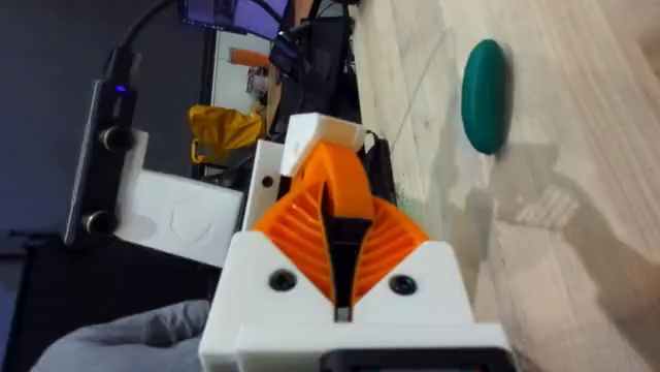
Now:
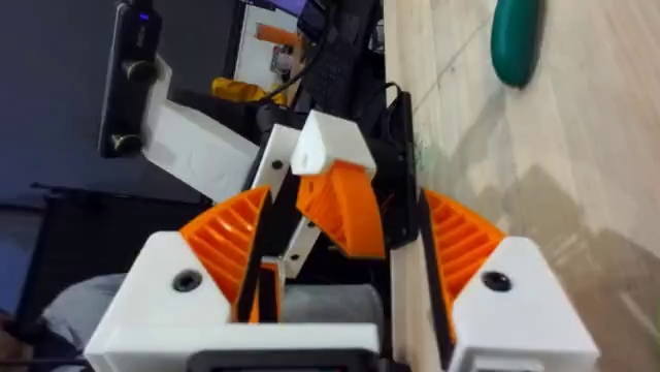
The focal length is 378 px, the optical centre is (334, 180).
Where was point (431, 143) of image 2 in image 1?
[412, 194]
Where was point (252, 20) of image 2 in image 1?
[223, 46]
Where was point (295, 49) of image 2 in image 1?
[270, 71]
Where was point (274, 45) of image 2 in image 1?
[249, 68]
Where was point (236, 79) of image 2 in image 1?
[213, 104]
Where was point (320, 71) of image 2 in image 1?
[296, 104]
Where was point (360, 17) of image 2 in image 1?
[331, 54]
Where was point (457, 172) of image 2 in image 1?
[440, 229]
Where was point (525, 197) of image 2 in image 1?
[509, 268]
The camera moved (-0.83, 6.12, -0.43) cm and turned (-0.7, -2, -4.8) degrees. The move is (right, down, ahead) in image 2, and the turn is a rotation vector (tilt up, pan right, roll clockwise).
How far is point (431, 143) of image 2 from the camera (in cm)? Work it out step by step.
Same point in image 1: (412, 194)
Lens distortion: small
Without the rotation = (412, 194) rotated by (0.7, 2, 4.8) degrees = (425, 197)
Parallax in y = 197 - 143 = 54 px
Pixels from centre = 197 - 180 = 17 px
Depth = (focal length × move down - pixels from centre × move ahead) / parallax = (378 × 6.12 - 17 × (-0.43)) / 54 = (2313.36 - (-7.31)) / 54 = 2320.67 / 54 = 43.0 cm
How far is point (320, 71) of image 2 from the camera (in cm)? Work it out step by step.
Same point in image 1: (296, 104)
Lens distortion: small
Without the rotation = (296, 104) rotated by (0.7, 2, 4.8) degrees = (316, 97)
Parallax in y = 97 - 71 = 26 px
Pixels from centre = 97 - 180 = -83 px
Depth = (focal length × move down - pixels from centre × move ahead) / parallax = (378 × 6.12 - (-83) × (-0.43)) / 26 = (2313.36 - 35.69) / 26 = 2277.67 / 26 = 87.6 cm
